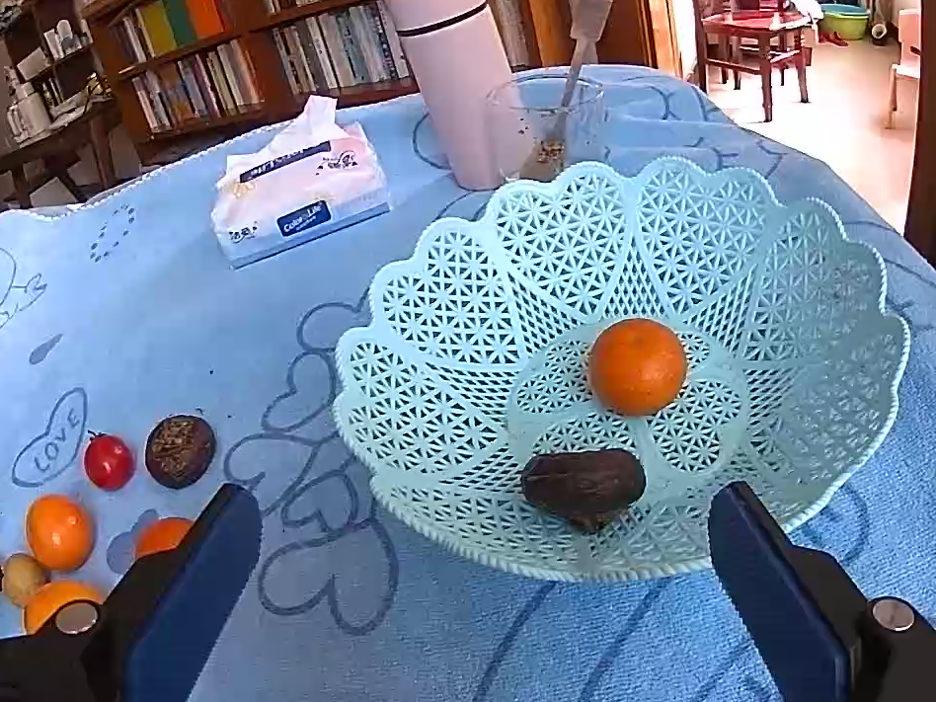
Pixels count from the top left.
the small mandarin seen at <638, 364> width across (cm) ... 3.8
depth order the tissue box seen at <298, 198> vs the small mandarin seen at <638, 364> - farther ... tissue box
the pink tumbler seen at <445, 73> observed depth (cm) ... 37.2
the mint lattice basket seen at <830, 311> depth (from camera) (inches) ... 8.6
